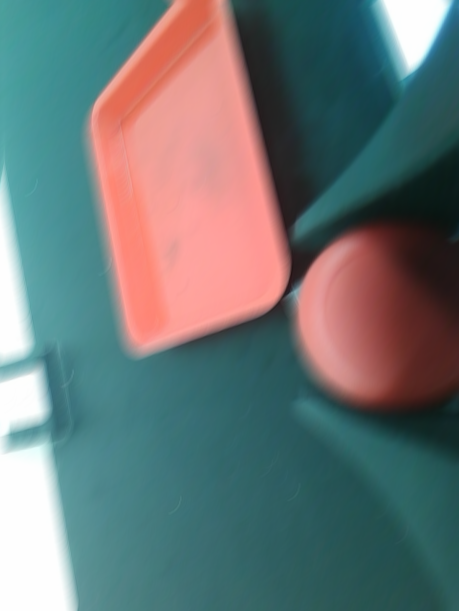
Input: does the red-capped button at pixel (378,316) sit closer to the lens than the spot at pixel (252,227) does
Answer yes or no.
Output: Yes
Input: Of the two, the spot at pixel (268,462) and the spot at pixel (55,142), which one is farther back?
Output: The spot at pixel (55,142)
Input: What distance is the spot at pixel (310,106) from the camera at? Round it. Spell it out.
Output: Forty-one centimetres
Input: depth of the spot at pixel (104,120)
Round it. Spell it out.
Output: Sixty-two centimetres
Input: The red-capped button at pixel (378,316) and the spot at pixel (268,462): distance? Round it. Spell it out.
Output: Forty centimetres
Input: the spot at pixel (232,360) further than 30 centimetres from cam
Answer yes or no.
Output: Yes
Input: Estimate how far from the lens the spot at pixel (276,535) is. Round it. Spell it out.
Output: Forty-six centimetres
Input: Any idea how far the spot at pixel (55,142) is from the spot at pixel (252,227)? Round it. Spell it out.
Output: Forty-seven centimetres
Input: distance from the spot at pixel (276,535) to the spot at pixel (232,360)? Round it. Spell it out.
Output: Seventeen centimetres
